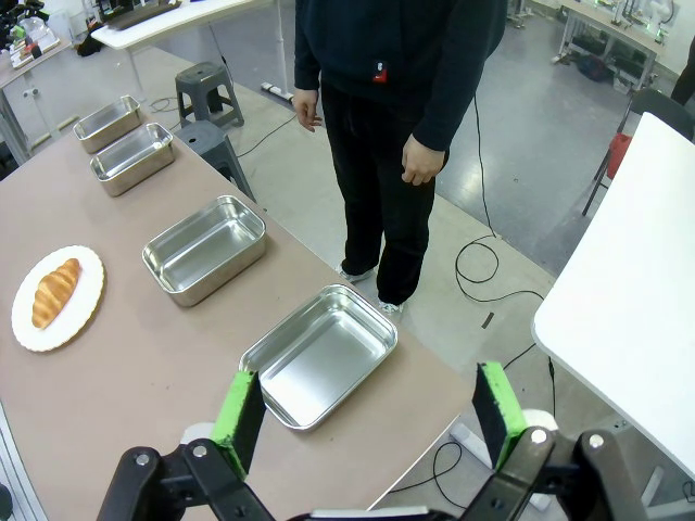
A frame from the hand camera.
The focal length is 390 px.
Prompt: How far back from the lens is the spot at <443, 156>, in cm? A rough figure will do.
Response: Approximately 82 centimeters.

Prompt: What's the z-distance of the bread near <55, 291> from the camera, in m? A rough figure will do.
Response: I'd estimate 0.54 meters.

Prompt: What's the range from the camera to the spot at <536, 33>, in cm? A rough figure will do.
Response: Roughly 367 centimeters from the viewpoint.

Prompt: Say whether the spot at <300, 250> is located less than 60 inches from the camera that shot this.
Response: yes

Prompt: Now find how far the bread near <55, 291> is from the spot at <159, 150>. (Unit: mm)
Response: It's about 356 millimeters.

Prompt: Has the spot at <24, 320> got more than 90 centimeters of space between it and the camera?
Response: no

